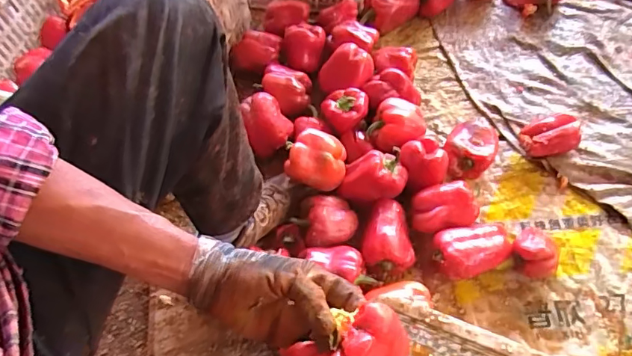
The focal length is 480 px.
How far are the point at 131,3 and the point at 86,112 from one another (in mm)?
112

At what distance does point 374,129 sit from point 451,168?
0.164 m

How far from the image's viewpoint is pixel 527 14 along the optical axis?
3.609 feet

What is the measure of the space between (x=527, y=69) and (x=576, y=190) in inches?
11.67

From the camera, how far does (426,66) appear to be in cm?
104.0

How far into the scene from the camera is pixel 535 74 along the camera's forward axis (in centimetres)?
101.9

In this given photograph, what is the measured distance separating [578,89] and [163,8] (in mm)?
874

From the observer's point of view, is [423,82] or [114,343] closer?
[114,343]

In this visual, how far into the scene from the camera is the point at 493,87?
1.012 m

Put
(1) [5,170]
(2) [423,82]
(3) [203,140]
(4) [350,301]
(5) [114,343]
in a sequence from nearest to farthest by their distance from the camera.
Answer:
(1) [5,170]
(4) [350,301]
(3) [203,140]
(5) [114,343]
(2) [423,82]

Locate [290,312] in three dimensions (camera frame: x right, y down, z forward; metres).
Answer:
(-0.021, 0.109, 0.388)

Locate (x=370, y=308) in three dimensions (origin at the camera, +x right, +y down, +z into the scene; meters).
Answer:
(0.044, 0.105, 0.383)

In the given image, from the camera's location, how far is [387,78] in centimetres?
92.6

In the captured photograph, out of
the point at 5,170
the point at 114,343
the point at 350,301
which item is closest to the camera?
the point at 5,170

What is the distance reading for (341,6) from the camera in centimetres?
106.5

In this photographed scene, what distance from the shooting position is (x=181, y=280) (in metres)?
0.402

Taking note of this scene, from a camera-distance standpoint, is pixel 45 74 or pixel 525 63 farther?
pixel 525 63

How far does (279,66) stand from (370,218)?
1.279ft

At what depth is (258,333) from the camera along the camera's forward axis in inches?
16.15

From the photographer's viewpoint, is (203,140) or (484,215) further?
(484,215)

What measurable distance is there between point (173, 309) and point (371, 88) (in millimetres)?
550

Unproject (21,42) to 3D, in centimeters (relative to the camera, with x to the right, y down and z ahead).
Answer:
(-56.4, -26.0, 91.1)

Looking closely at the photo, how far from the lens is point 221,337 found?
2.665 feet
